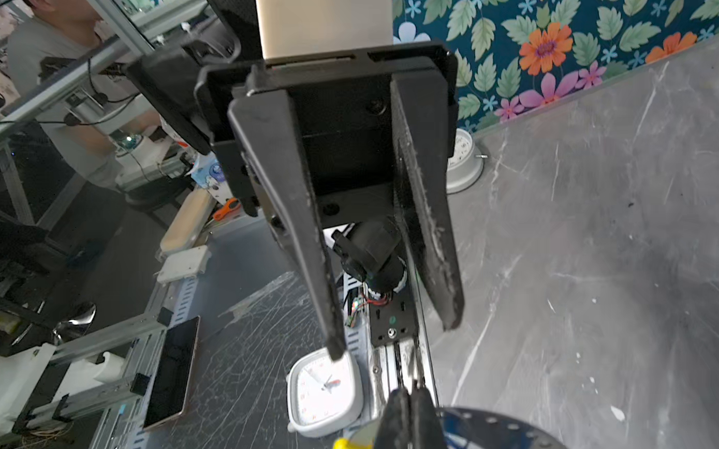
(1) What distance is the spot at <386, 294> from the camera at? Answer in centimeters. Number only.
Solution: 53.9
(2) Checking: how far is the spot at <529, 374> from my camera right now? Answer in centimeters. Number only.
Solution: 40.0
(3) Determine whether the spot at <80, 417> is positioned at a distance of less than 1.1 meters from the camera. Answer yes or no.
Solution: Yes.
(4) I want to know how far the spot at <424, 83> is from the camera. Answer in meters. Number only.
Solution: 0.123
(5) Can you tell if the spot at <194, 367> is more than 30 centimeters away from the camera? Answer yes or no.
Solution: Yes.
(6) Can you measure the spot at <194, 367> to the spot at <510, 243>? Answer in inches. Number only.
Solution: 21.9
